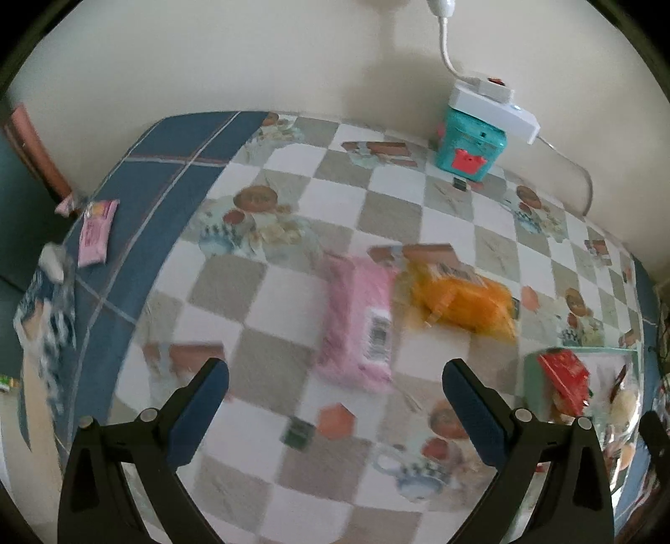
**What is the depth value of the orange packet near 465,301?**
18.4 centimetres

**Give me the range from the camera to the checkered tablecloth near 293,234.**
24.7 centimetres

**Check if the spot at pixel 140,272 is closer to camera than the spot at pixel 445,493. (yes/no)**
no

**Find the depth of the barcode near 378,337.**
17.9 centimetres

